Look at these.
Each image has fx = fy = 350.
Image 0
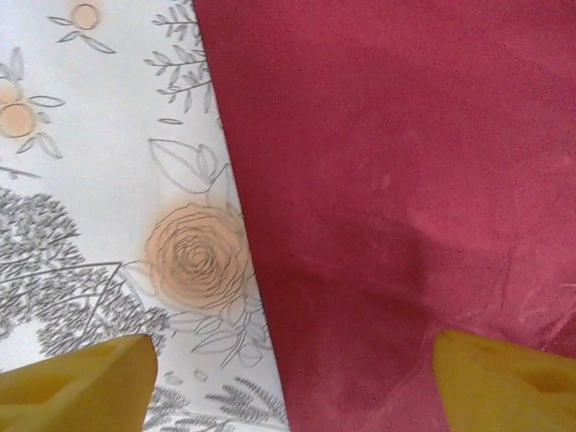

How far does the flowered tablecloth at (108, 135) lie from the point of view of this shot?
Its depth is about 12 cm.
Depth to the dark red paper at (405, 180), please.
I'd estimate 13 cm.
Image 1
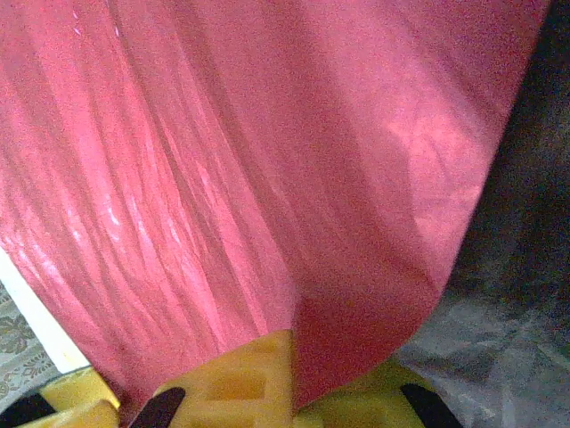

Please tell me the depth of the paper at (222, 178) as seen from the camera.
11 cm or so.
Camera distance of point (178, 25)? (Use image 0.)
Maybe 12 cm.
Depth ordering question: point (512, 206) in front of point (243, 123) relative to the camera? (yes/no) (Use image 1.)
Yes.
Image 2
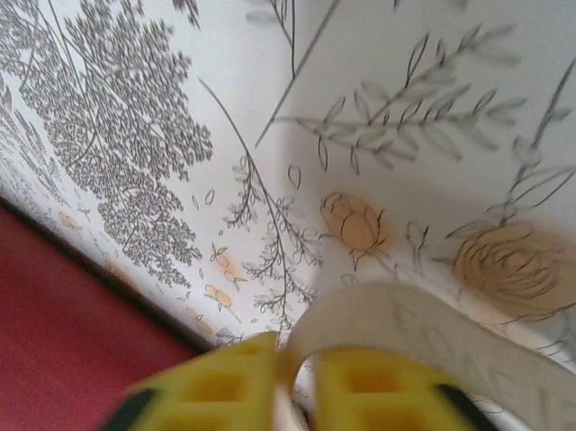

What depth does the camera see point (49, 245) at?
24 cm from the camera.
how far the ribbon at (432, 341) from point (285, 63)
Around 7 cm.
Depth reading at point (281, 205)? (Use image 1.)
It's about 10 cm away.
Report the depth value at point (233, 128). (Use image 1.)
Depth: 10 cm.
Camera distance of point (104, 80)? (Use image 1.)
It's about 12 cm away.
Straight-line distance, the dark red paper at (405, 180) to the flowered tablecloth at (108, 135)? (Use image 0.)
Looks like 11 cm.
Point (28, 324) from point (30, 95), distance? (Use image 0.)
About 8 cm apart.
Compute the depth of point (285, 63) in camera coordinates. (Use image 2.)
Roughly 8 cm from the viewpoint.
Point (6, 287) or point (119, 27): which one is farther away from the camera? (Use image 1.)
Point (6, 287) is further away.
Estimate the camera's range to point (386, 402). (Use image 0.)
I'd estimate 14 cm.
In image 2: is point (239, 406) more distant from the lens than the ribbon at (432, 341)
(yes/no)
No.
